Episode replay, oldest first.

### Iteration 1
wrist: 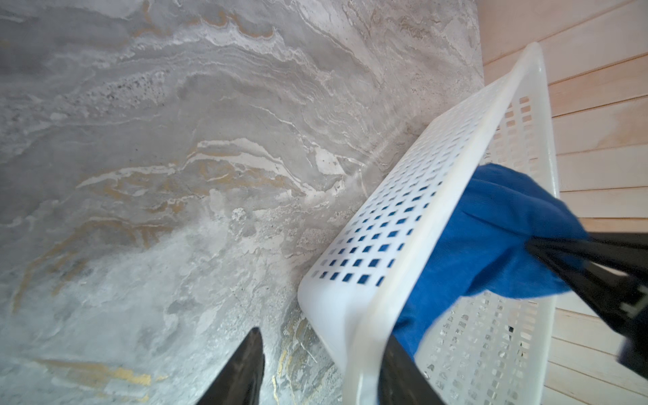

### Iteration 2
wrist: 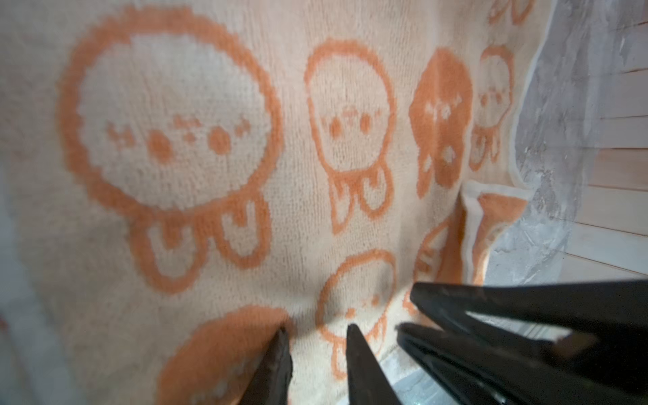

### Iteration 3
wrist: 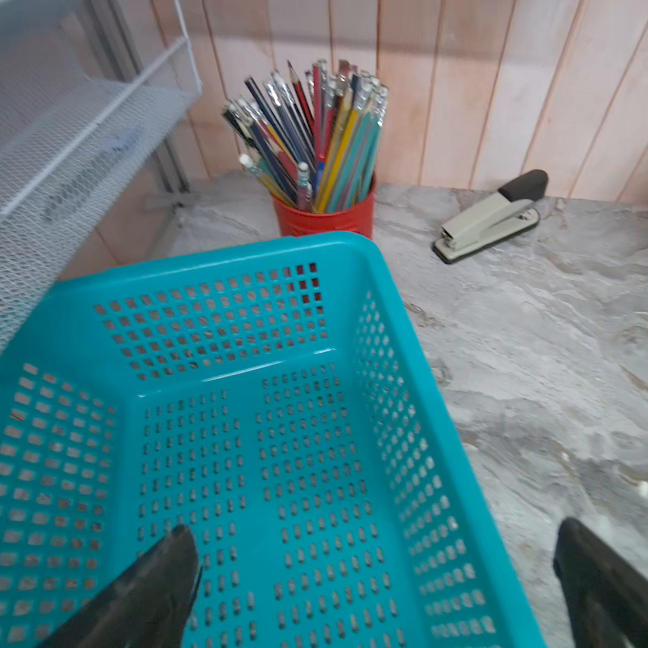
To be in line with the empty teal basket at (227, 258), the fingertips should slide 107 mm to the left.
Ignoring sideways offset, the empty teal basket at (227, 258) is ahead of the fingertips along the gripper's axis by 203 mm.
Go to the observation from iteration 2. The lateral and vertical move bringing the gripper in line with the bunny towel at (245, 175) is 22 mm to the left and 65 mm up.
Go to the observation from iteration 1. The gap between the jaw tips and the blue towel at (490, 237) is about 188 mm.
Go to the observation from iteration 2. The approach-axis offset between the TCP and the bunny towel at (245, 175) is 5 mm.
